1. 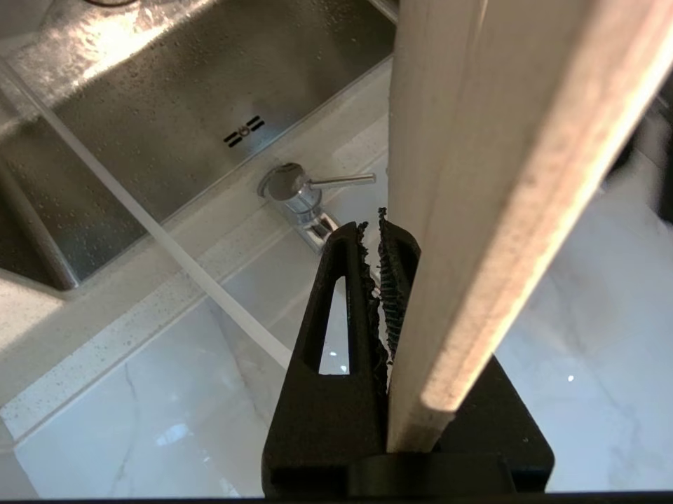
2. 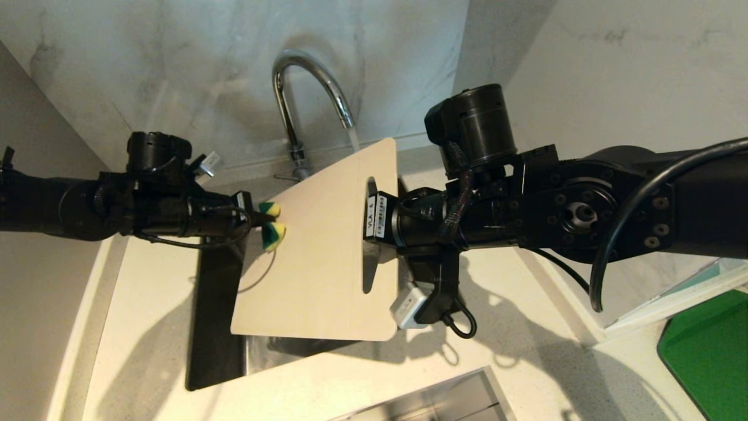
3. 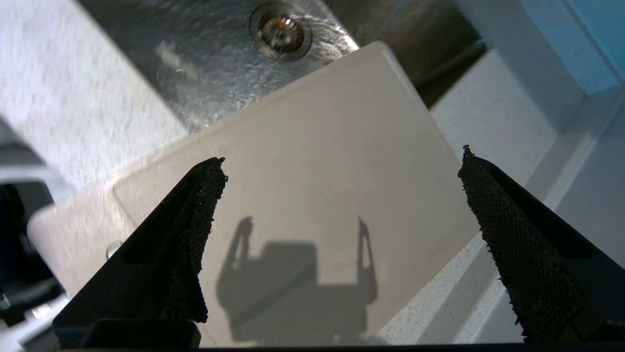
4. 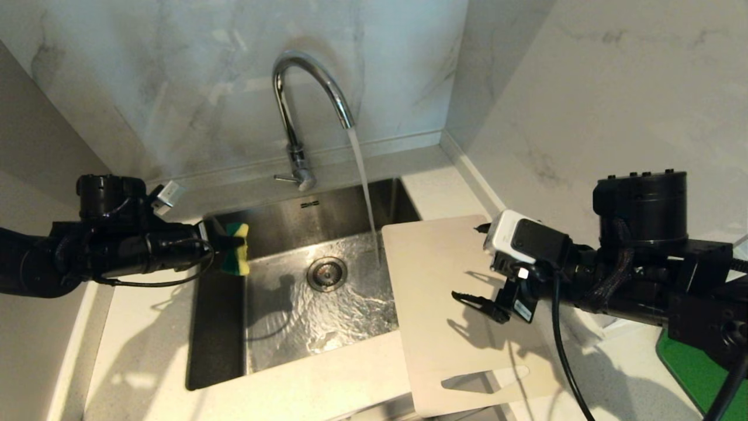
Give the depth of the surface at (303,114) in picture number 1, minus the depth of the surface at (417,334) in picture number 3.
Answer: 20.9 centimetres
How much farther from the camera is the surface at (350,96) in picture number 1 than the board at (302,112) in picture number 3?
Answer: 25.1 centimetres
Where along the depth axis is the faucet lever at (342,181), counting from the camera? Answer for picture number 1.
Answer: 56.6 centimetres
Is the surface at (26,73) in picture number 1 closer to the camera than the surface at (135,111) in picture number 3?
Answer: no
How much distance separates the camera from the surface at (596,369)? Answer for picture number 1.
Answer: 50.8 centimetres
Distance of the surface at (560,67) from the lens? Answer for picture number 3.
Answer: 45.9 centimetres
